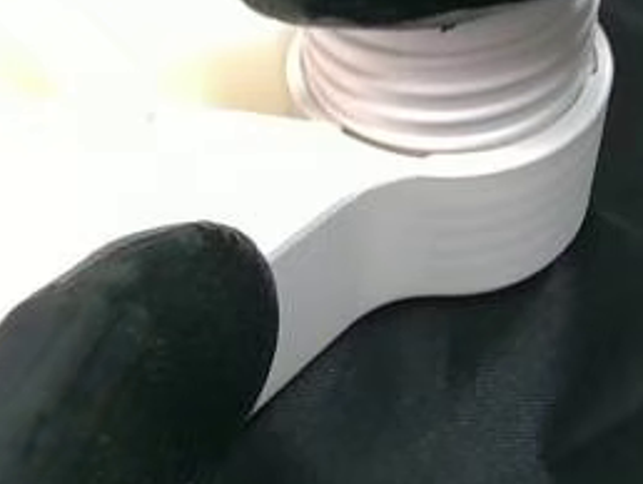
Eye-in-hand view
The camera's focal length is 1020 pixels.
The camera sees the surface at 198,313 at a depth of 9cm.
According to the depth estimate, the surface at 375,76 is 15cm from the camera.
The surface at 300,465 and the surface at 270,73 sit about 7cm from each other.
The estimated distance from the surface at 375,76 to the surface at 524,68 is 2cm.
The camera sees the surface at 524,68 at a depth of 15cm.
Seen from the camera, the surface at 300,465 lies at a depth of 18cm.
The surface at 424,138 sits 16cm from the camera.
